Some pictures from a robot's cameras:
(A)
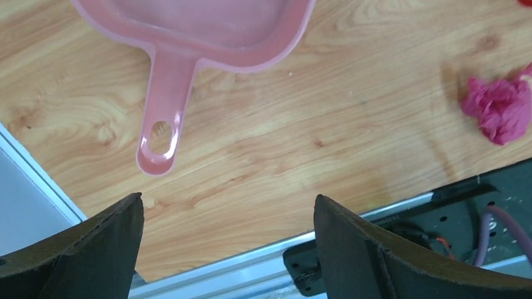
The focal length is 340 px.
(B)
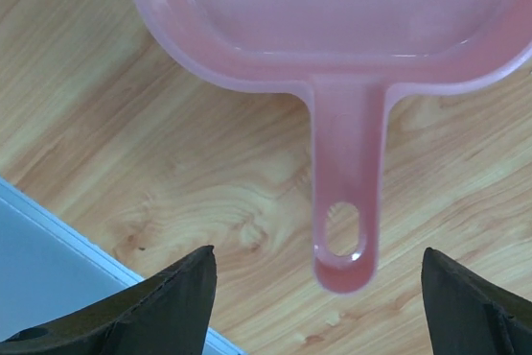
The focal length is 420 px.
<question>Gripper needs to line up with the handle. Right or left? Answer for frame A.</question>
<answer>left</answer>
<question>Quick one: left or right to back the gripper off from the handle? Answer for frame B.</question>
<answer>left</answer>
